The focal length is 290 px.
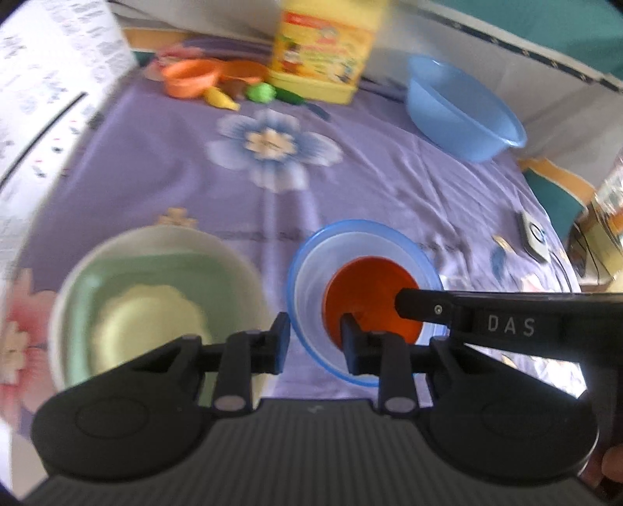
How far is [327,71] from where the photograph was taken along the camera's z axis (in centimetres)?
39.8

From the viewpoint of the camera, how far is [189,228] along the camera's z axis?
23.1 cm

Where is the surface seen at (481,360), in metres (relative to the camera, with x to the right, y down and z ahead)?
(0.054, 0.036, 0.077)

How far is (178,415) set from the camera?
2.05 inches

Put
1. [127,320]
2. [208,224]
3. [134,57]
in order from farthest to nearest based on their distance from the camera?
[134,57] > [208,224] > [127,320]

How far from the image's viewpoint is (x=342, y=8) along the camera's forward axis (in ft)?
1.011

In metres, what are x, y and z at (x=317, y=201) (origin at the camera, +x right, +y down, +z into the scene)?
(0.005, -0.052, 0.310)

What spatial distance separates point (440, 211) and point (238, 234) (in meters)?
0.257

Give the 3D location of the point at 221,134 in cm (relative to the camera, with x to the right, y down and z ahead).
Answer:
(-11.9, -14.8, 33.9)

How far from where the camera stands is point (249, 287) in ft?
0.707

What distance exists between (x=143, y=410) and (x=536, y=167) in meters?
0.867

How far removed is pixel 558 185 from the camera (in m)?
0.516

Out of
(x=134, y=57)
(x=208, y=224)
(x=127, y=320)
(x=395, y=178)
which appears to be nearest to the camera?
(x=127, y=320)

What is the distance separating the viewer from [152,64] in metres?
0.412

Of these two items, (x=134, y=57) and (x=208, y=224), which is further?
(x=134, y=57)

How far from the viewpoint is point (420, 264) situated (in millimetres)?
177

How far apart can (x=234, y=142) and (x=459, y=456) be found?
0.368 m

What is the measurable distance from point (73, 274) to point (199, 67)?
396 mm

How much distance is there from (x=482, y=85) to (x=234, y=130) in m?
0.543

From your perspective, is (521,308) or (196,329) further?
(196,329)

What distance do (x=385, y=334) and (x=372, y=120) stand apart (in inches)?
16.99

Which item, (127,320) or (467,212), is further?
(467,212)

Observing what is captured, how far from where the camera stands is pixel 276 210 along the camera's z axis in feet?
0.949
